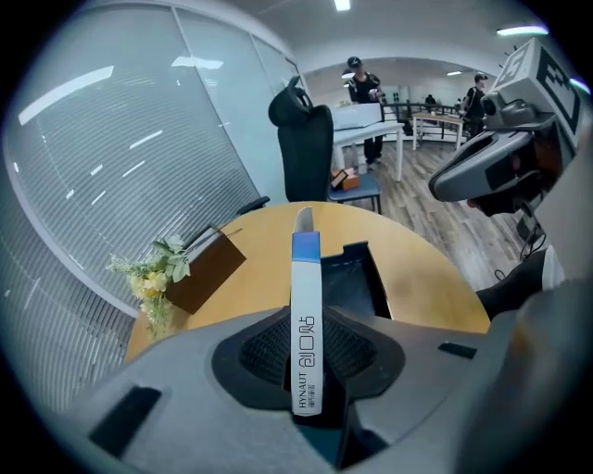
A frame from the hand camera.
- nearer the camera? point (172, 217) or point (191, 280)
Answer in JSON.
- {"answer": "point (191, 280)"}
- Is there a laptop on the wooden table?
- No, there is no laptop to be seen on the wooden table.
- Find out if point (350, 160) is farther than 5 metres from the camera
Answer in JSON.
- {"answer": false}
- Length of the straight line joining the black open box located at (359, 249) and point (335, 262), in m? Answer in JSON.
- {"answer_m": 0.048}
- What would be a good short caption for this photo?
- A gripper holds a slim box over a round wooden table in an office.
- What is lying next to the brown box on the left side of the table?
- A bunch of yellow and white flowers with green leaves is next to it.
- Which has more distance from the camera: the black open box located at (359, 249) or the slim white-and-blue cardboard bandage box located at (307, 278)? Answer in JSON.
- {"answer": "black open box"}
